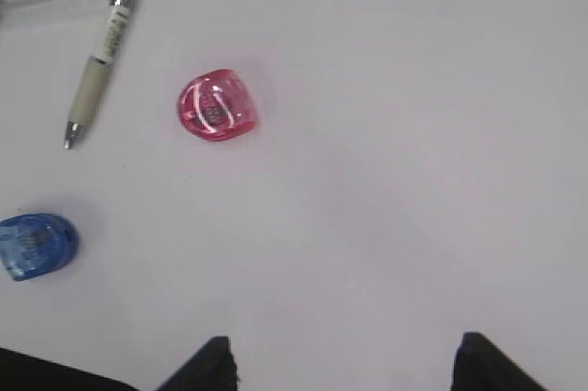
Which side of the frame, left or right, would you cut away to lose the grey pen near (x=97, y=72) while keeping the pink pencil sharpener near (x=217, y=110)?
left

To switch this shot from landscape to portrait, suppose you rotate it a quarter turn to the right, clockwise. Would the grey pen near (x=97, y=72) then sit above or below the pink pencil sharpener near (x=217, y=110)?
above

